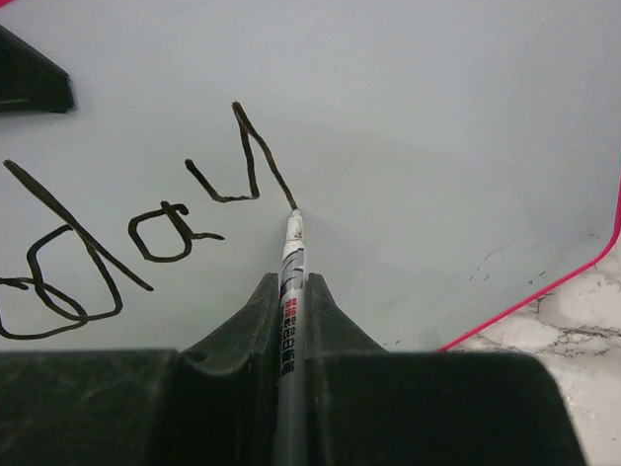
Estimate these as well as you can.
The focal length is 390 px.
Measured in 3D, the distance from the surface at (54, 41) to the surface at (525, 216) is 254 mm.
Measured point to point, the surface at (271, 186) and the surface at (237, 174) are 17 mm apart.
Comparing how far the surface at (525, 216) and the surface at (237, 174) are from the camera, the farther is the surface at (525, 216).
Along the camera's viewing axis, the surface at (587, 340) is 296 mm out.
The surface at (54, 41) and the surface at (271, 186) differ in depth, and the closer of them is the surface at (54, 41).
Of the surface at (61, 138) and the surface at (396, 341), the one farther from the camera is the surface at (396, 341).
